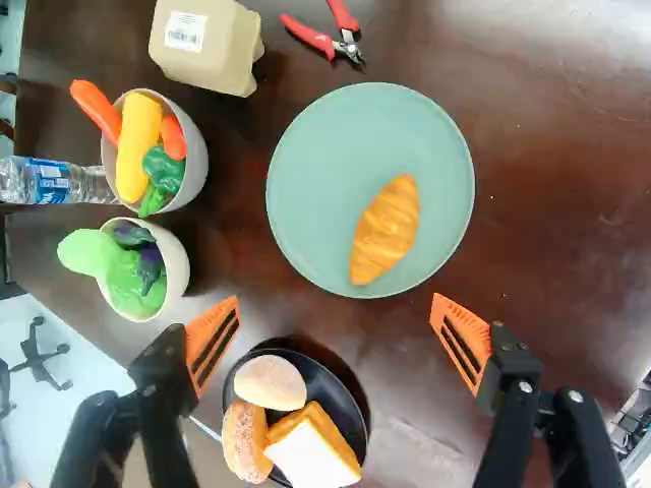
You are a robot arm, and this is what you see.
Input: Find the distance between the beige carton near (205, 43) and the camera.
Options: 576 millimeters | 275 millimeters | 131 millimeters | 1208 millimeters
Output: 275 millimeters
Input: How much distance lies between the golden croissant near (386, 230) and the surface at (91, 52), point to point?
Options: 168 millimeters | 324 millimeters | 623 millimeters
Output: 623 millimeters
Input: Checking: how far is the bun near (270, 382) from my camera right now?
Options: 76 millimeters | 124 millimeters | 336 millimeters | 204 millimeters
Output: 336 millimeters
Input: What distance is the black plate near (356, 415) from the camera at?
Options: 62 millimeters | 111 millimeters | 199 millimeters | 355 millimeters
Output: 355 millimeters
Input: What is the distance between the camera and the speckled roll near (245, 442)?
Options: 592 millimeters | 365 millimeters | 962 millimeters
Output: 365 millimeters
